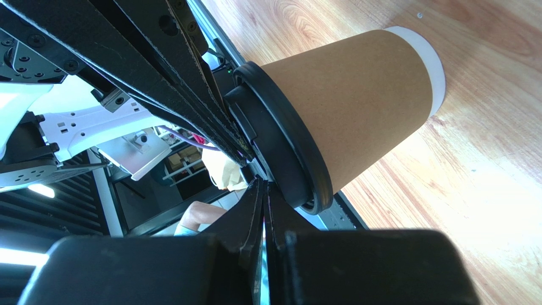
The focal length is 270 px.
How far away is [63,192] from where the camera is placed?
360.3cm

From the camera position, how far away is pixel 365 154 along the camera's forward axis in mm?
130

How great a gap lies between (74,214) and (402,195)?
4408mm

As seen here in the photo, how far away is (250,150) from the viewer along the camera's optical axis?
0.157 metres

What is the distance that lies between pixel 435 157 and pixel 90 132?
454 millimetres

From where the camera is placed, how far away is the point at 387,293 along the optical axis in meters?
0.030

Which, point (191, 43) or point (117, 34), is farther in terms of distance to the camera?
point (191, 43)

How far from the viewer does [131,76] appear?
0.406 ft

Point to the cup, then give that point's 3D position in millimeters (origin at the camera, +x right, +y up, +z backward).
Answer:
[356, 108], at (40, 20, -123)

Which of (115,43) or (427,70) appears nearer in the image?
(115,43)

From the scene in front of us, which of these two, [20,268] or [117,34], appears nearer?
[117,34]

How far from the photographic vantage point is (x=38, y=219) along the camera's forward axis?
3038mm

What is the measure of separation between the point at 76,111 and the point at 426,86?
46.6 cm

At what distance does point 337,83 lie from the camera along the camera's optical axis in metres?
0.124

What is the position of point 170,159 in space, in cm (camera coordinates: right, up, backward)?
(-175.8, -14.5, -496.1)

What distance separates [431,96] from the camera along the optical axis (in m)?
0.144

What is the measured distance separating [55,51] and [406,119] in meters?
0.170

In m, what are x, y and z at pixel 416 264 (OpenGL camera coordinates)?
(0.017, -0.013, -0.031)
